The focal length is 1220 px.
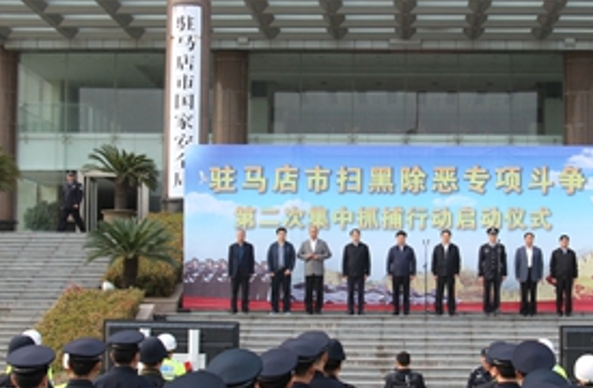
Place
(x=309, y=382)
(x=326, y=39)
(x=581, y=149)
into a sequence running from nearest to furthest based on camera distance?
(x=309, y=382) < (x=581, y=149) < (x=326, y=39)

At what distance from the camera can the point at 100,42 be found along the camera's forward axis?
40.1 m

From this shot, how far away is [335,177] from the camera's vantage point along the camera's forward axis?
24.1 meters

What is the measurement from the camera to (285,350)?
25.8 feet

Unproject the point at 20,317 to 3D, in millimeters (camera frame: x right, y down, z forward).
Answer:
(-5300, 2394, 23993)

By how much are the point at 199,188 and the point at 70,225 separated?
35.2 feet

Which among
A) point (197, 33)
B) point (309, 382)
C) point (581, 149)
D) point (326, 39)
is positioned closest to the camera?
point (309, 382)

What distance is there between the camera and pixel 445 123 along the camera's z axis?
39.2m

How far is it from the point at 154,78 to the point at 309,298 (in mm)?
18825

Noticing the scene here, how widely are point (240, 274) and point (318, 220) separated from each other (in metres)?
1.88

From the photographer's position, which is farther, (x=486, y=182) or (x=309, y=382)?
(x=486, y=182)

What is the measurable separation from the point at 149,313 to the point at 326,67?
17.8 m

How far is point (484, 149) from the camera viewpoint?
78.6 feet

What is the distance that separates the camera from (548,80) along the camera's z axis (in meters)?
39.1

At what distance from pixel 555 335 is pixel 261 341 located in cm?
520

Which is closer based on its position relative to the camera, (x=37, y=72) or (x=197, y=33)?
(x=197, y=33)

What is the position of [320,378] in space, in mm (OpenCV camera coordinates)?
(187, 1447, 9565)

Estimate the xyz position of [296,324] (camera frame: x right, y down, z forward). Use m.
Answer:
(0.00, 2.39, 22.41)

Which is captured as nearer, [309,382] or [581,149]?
[309,382]

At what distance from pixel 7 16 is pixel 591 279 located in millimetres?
20583

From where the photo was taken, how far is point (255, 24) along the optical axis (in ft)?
122

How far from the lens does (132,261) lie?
24508mm

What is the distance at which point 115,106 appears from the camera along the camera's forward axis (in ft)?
133
